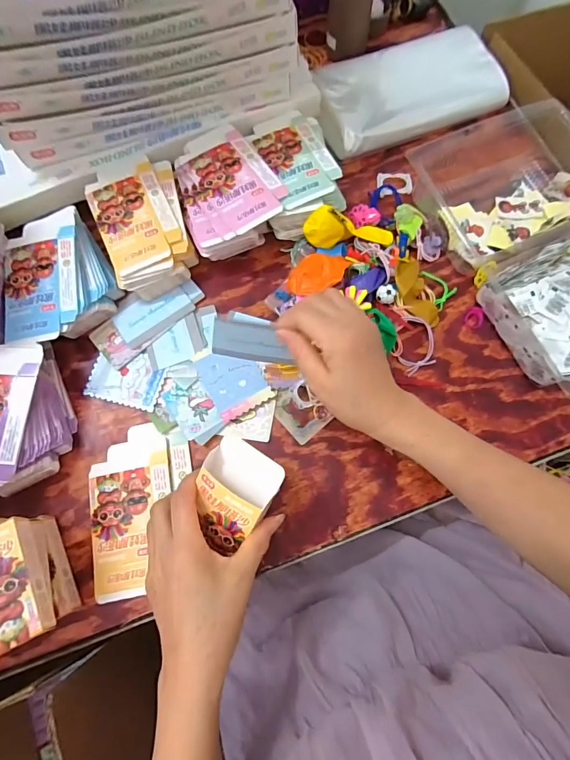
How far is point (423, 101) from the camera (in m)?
0.516
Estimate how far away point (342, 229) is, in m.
0.437
